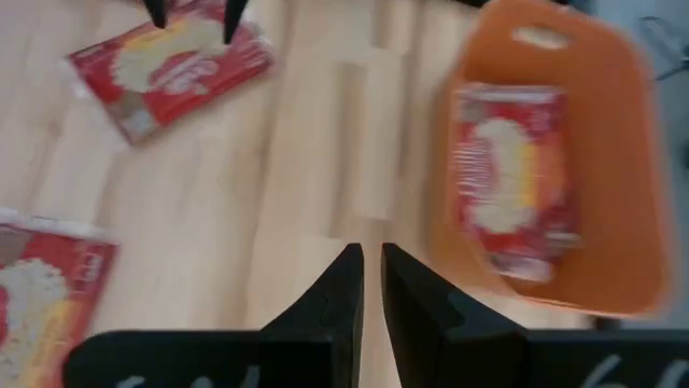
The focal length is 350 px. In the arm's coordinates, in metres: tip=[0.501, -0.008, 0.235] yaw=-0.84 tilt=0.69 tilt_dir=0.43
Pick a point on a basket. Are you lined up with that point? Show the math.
Basket: at (624, 162)
Going straight down, the gripper lands at: (294, 285)
Offset right in the image ≈ 0.306 m
Offset up in the image ≈ 0.117 m
Image right, in the arm's axes = (cos(yaw), sin(yaw)) = (cos(-0.84), sin(-0.84)) = (0.667, -0.745)
Image up, in the arm's axes = (-sin(yaw), cos(yaw)) = (0.745, 0.667)
Move = offset right × image right + offset up × image up = 0.306 × (0.667, -0.745) + 0.117 × (0.745, 0.667) = (0.291, -0.150) m
New position = tip + move = (0.501, -0.008) + (0.291, -0.150) = (0.792, -0.158) m
Length of the move = √(0.291² + (-0.150)²) = 0.327 m
Lined up (within 0.02 m)? 0.327 ≥ 0.02, so no
